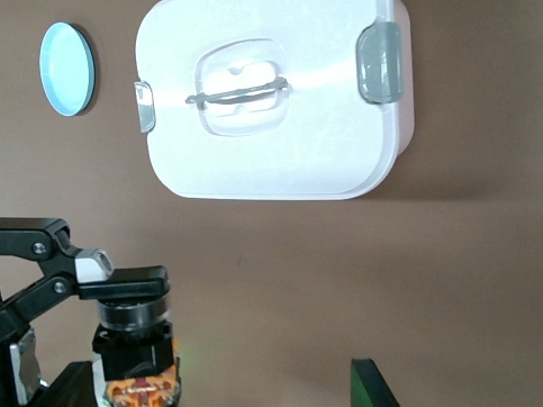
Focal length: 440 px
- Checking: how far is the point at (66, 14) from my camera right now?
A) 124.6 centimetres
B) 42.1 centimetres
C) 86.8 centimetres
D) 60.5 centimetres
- C
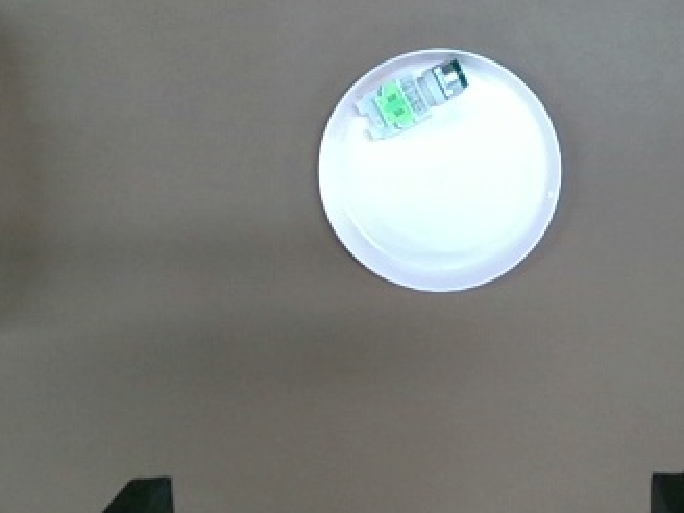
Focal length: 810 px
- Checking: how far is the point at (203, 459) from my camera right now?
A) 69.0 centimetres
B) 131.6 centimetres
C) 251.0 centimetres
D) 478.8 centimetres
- A
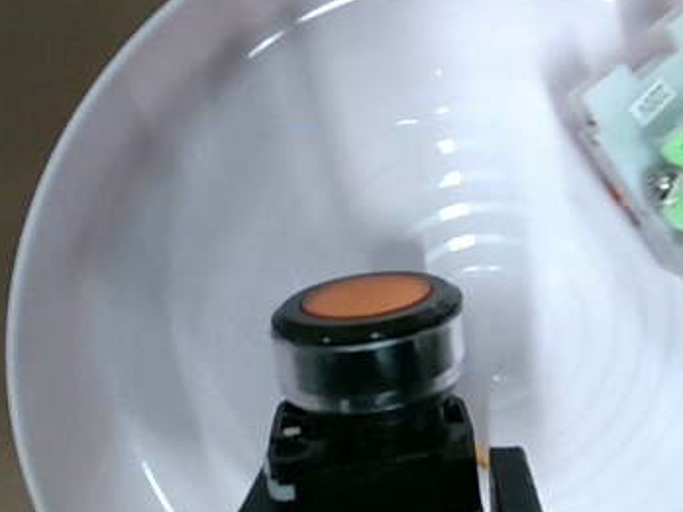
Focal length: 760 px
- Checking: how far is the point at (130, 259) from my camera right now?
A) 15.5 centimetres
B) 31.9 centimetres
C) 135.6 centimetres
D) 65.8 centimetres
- A
